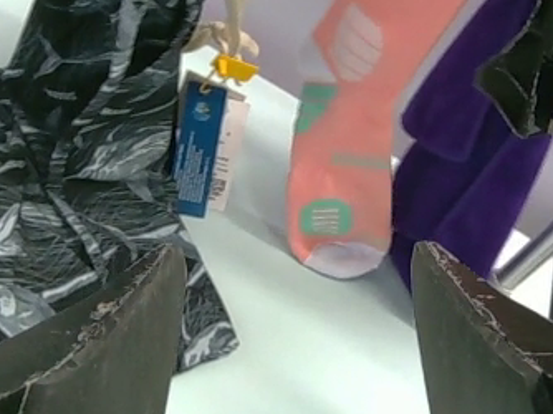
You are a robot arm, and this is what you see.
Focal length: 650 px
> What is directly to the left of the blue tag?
Crinkled black plastic
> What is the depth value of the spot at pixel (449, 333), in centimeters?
around 11.4 cm
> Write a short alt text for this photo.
A gripper's view of several items on a white surface, including a pink and green sock, black plastic, a blue tag and purple fabric.
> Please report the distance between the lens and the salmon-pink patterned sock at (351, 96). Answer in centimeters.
around 46.4 cm
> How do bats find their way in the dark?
Many bats make high-pitched sounds and listen for the echoes.
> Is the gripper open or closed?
Open
